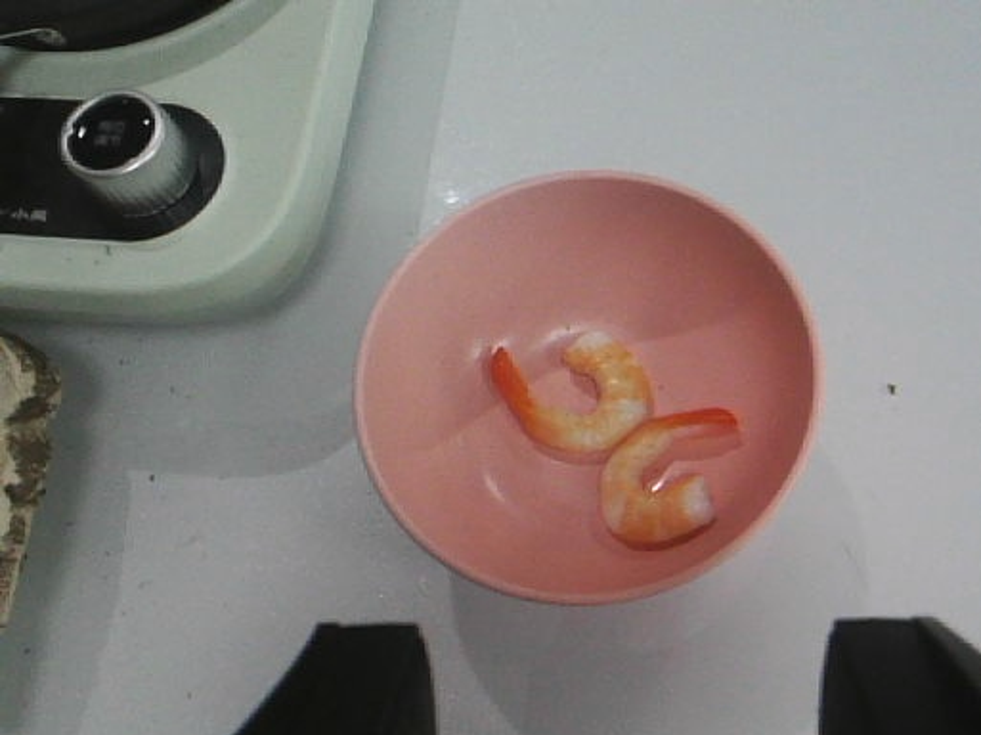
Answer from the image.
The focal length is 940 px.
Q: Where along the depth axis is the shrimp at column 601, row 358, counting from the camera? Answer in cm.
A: 32.1 centimeters from the camera.
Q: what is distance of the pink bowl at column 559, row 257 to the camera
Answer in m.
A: 0.309 meters or so.
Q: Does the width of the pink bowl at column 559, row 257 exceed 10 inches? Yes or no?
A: No
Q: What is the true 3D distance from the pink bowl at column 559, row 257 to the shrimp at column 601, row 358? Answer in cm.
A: Roughly 3.7 centimeters in a straight line.
